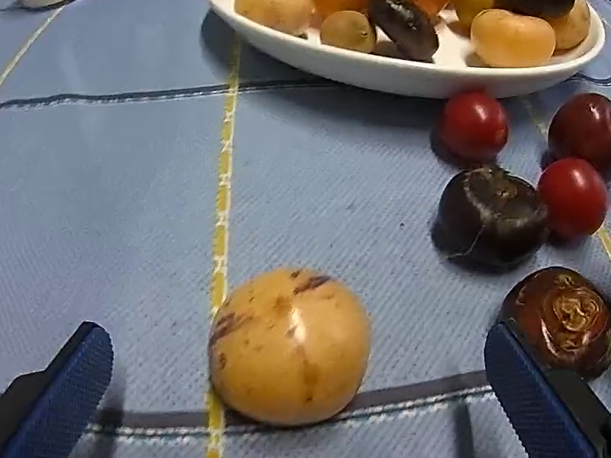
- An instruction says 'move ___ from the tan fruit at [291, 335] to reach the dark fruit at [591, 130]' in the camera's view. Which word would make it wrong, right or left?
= left
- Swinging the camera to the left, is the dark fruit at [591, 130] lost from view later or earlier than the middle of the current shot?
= earlier
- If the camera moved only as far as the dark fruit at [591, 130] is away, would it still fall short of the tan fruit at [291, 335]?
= no
